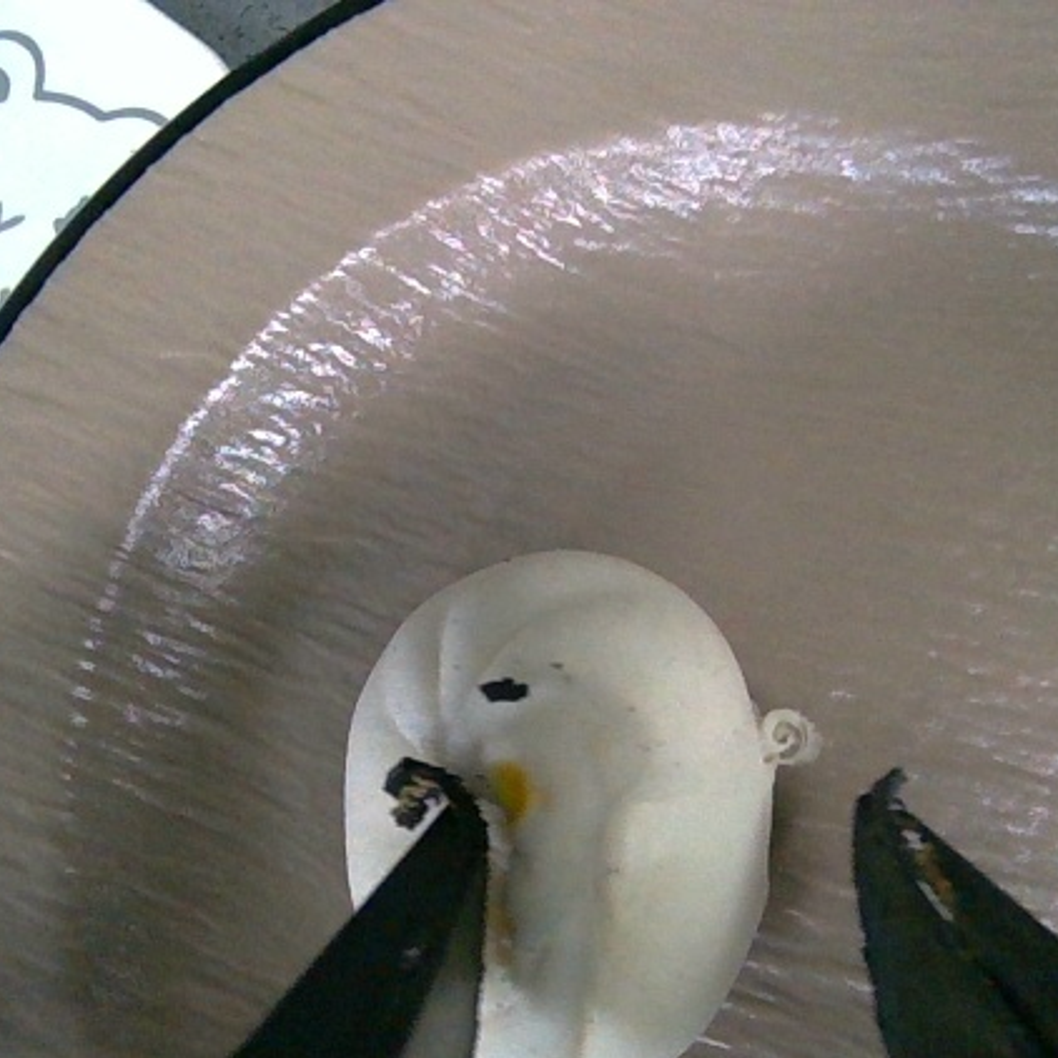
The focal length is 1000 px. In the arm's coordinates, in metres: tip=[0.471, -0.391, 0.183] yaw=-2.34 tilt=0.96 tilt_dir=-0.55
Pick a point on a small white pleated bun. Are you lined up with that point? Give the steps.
Small white pleated bun: pixel (595, 730)
Going straight down, the gripper lands at: (653, 826)
Error right in the picture ~ -0.002 m
Error up in the picture ~ 0.006 m
Picture right, in the arm's axes = (cos(yaw), sin(yaw)) = (cos(-2.34), sin(-2.34)) = (-0.696, -0.718)
Picture up, in the arm's axes = (-sin(yaw), cos(yaw)) = (0.718, -0.696)
Move = error right * picture right + error up * picture up = -0.002 * (-0.696, -0.718) + 0.006 * (0.718, -0.696) = (0.006, -0.003) m
Goal = tip + move = (0.471, -0.391) + (0.006, -0.003) = (0.477, -0.394) m
Length of the move = sqrt(0.006**2 + (-0.003)**2) = 0.007 m
Lined up (within 0.02 m)? 0.007 < 0.02, so yes
